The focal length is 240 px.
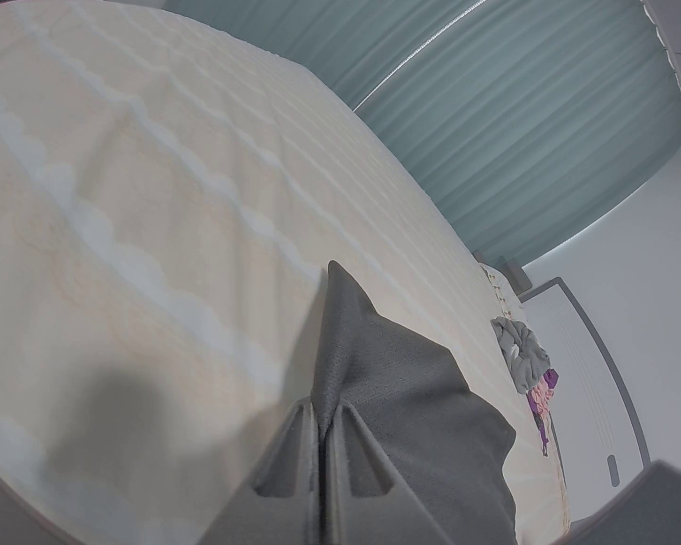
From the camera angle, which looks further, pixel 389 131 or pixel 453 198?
pixel 453 198

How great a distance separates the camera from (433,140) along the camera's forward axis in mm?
1332

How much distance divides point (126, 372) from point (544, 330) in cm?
183.2

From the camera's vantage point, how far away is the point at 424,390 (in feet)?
0.53

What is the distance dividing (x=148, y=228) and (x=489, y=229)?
197.2 centimetres

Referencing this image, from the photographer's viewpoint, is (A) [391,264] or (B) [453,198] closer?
(A) [391,264]

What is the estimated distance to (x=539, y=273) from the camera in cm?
157.5

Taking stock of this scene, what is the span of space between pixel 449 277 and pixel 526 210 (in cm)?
157.3

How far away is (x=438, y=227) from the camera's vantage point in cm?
80.8

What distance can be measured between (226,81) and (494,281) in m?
1.58

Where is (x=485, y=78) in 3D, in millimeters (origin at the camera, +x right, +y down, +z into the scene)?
(848, -1106, 1060)

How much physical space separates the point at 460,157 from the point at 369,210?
1.42 meters

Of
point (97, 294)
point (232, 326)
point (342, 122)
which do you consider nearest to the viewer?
point (97, 294)

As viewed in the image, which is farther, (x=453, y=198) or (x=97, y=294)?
(x=453, y=198)

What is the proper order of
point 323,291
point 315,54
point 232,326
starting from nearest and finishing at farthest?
1. point 232,326
2. point 323,291
3. point 315,54

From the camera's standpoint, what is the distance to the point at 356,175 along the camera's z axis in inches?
14.59

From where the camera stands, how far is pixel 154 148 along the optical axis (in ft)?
0.35

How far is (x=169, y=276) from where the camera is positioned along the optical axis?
8.6 cm

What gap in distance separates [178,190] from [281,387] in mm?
111

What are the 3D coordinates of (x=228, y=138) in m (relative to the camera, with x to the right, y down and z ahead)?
(-0.086, -0.106, 0.165)

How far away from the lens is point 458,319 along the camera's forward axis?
381 millimetres

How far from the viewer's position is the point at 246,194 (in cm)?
14.8

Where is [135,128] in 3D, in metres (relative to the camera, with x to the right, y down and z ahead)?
(-0.117, -0.085, 0.101)
